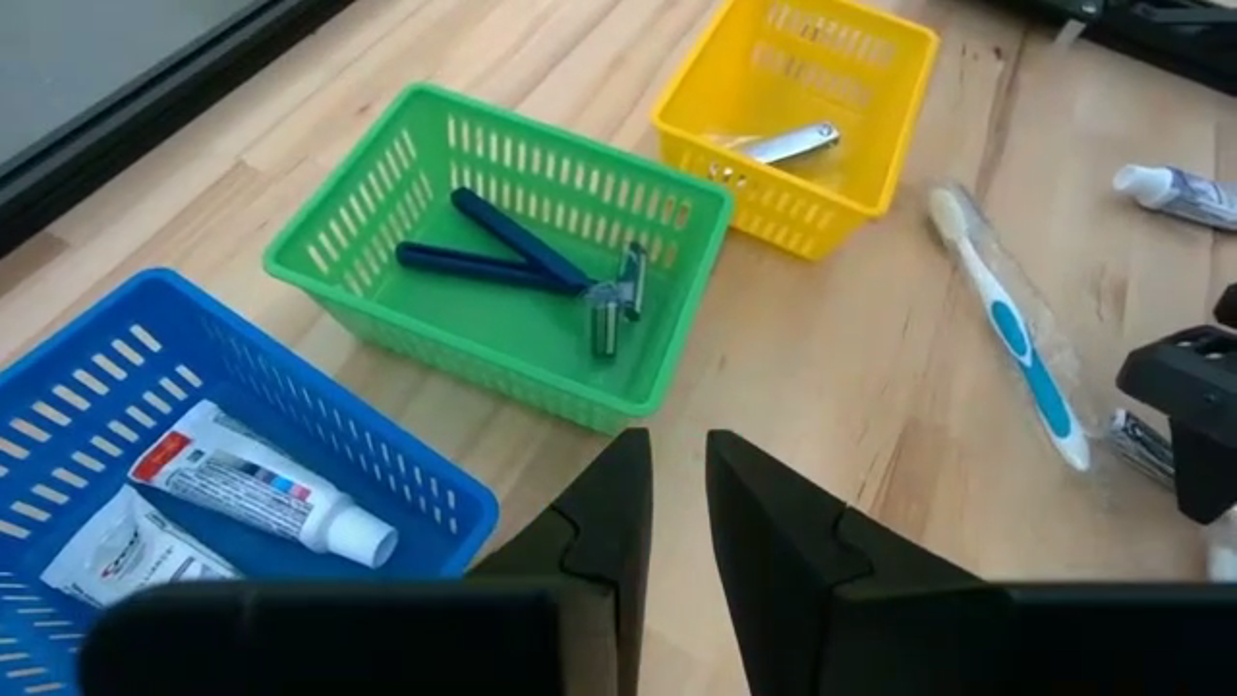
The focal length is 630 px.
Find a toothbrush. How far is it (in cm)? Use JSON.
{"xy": [959, 221], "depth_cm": 34.2}
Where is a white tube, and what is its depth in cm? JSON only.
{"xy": [207, 463], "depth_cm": 22.6}
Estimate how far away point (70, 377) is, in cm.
20.3
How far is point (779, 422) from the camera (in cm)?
27.9
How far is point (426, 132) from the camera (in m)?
0.282
